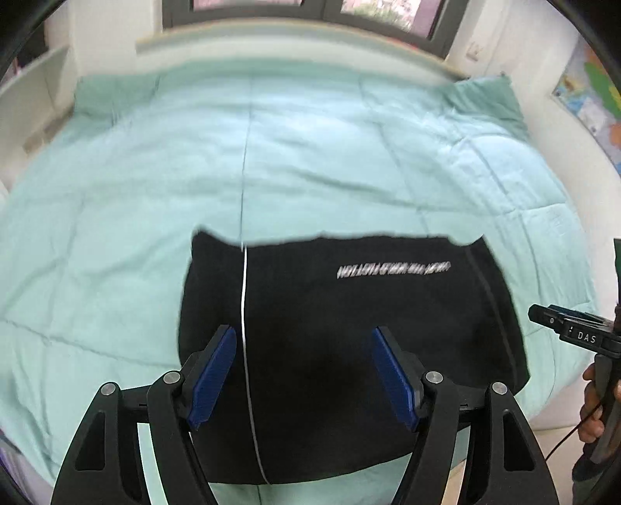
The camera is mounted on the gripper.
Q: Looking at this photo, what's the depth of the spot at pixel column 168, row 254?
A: The photo places the spot at pixel column 168, row 254 at a depth of 30.9 centimetres.
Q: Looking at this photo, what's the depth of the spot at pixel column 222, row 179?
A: The photo places the spot at pixel column 222, row 179 at a depth of 39.1 centimetres.
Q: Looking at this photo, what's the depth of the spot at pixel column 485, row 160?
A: The photo places the spot at pixel column 485, row 160 at a depth of 53.1 centimetres.
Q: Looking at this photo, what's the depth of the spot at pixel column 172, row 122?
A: The photo places the spot at pixel column 172, row 122 at a depth of 44.3 centimetres.
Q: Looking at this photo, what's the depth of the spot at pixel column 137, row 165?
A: The photo places the spot at pixel column 137, row 165 at a depth of 37.4 centimetres.
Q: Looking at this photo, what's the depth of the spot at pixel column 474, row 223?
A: The photo places the spot at pixel column 474, row 223 at a depth of 46.0 centimetres.
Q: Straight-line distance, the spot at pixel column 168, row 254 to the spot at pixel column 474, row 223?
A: The spot at pixel column 168, row 254 and the spot at pixel column 474, row 223 sit about 61.9 centimetres from each other.
